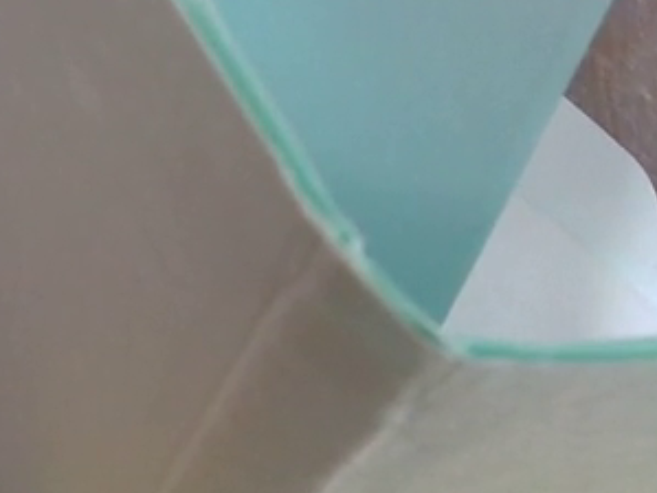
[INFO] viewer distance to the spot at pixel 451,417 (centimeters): 5
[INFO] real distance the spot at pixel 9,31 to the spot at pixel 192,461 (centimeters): 3
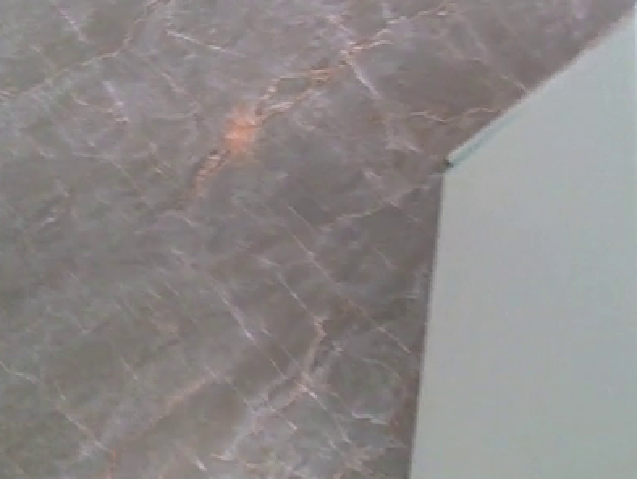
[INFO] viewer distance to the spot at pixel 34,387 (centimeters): 18
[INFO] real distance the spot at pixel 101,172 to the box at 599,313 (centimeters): 15
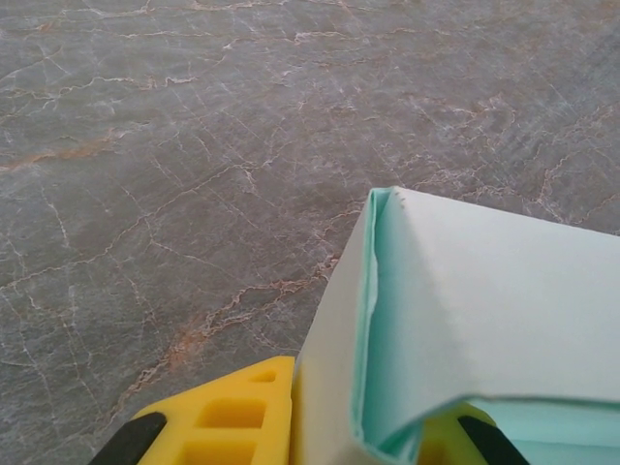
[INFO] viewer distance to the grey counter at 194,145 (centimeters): 18
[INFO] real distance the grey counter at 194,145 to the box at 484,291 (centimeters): 15
